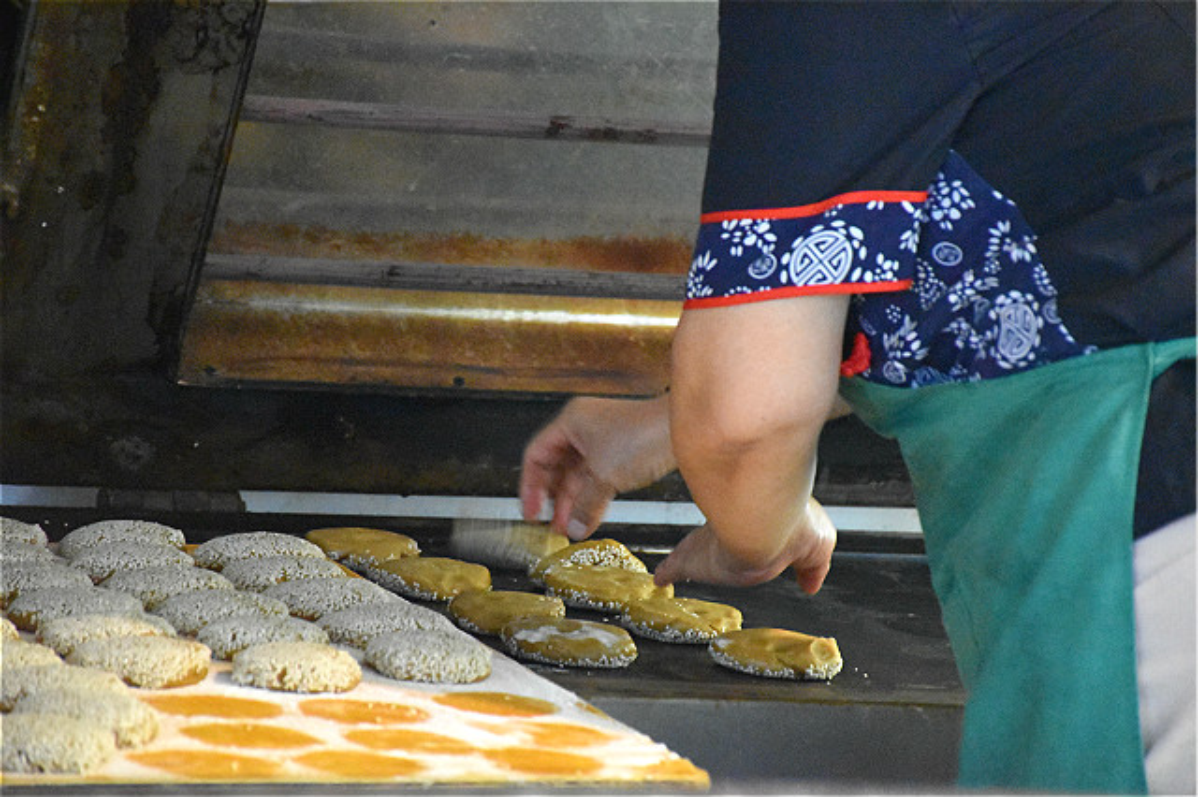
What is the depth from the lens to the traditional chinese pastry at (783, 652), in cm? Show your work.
Edges: (707, 648), (843, 660)
Physical size across the view ≈ 8.8 cm
Apparent size = √((843 - 707)² + (660 - 648)²) = 137 px
Focal length ≈ 6990 px
Depth = focal length × physical size / apparent size = 6990 × 8.8 / 137 = 449.0 cm
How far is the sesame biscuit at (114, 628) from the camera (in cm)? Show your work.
Edges: (38, 641), (161, 618)
Physical size across the view ≈ 7.5 cm
Apparent size = √((161 - 38)² + (641 - 618)²) = 125 px
Depth = focal length × physical size / apparent size = 6990 × 7.5 / 125 = 419.4 cm
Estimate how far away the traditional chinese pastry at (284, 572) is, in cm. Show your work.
Edges: (224, 577), (339, 565)
Physical size across the view ≈ 7.7 cm
Apparent size = √((339 - 224)² + (577 - 565)²) = 116 px
Depth = focal length × physical size / apparent size = 6990 × 7.7 / 116 = 464.0 cm
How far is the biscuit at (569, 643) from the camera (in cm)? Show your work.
Edges: (501, 636), (638, 650)
Physical size across the view ≈ 8.6 cm
Apparent size = √((638 - 501)² + (650 - 636)²) = 138 px
Depth = focal length × physical size / apparent size = 6990 × 8.6 / 138 = 435.6 cm
